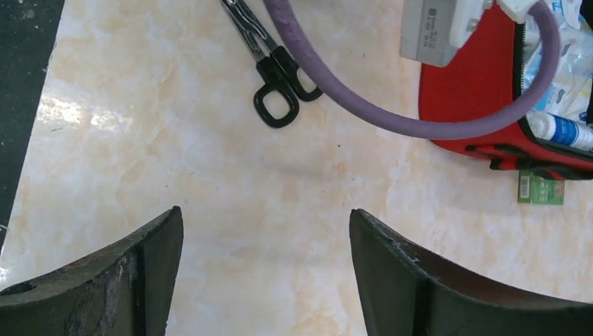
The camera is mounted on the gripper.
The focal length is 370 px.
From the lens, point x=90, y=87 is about 21.1 centimetres away.
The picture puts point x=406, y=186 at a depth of 33.5 centimetres.
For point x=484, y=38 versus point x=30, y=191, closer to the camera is point x=30, y=191.
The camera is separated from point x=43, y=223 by 20.0 centimetres.
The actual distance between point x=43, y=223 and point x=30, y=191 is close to 1.9 centimetres.
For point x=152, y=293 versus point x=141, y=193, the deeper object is point x=141, y=193.
